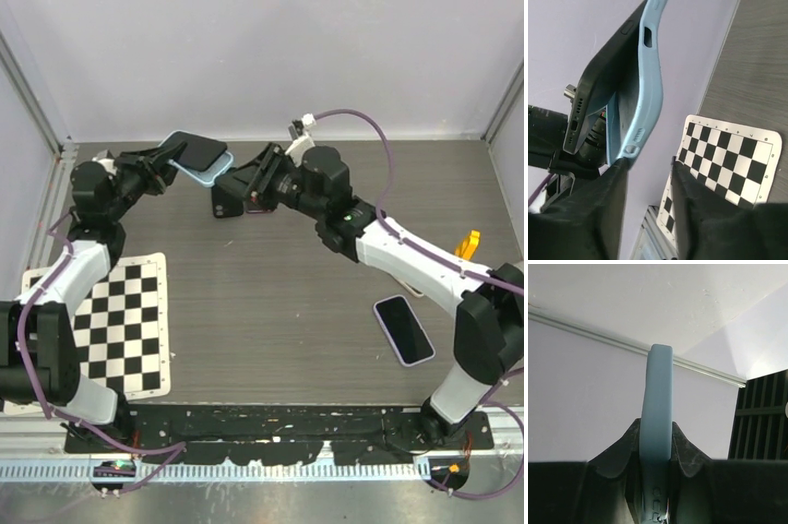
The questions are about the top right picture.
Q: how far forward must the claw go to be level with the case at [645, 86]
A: Close to 1.5cm.
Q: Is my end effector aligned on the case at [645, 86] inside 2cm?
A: no
